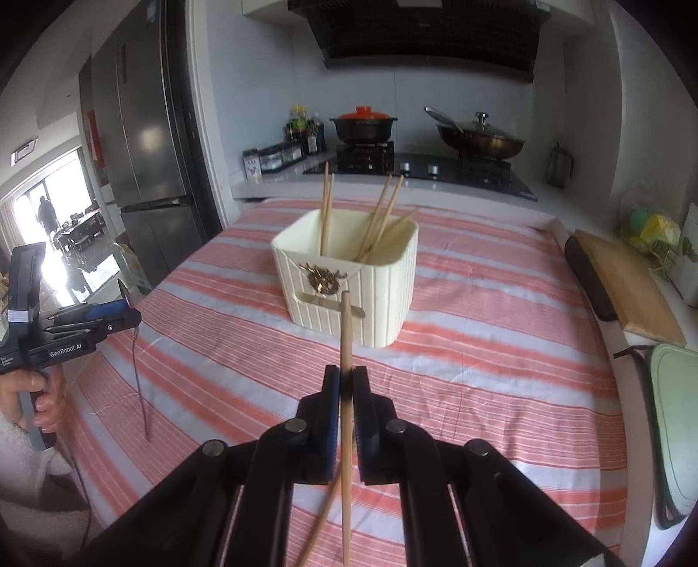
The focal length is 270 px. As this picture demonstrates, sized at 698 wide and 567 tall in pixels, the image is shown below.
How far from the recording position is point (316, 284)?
30.4cm

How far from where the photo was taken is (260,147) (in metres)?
0.917

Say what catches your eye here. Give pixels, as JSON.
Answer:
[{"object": "single chopstick", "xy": [346, 332]}]

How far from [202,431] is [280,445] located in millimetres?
266

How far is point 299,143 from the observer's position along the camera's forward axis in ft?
3.320

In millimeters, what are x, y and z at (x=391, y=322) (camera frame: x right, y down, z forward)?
(56, 26, 314)

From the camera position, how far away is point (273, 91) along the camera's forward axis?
863 millimetres

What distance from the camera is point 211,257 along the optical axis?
1.804ft

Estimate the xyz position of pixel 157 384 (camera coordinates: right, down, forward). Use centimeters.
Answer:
(-26.8, 12.0, 30.3)

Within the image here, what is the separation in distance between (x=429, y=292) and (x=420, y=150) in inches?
37.36

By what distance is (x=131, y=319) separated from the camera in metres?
0.205

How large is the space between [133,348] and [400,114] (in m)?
1.265

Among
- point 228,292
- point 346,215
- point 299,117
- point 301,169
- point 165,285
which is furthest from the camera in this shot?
point 299,117

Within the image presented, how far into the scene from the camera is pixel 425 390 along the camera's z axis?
0.285m

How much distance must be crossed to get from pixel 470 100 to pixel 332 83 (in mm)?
630

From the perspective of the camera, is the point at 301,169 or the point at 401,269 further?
the point at 301,169

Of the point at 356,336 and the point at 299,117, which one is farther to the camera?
the point at 299,117

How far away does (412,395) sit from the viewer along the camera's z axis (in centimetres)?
28.2
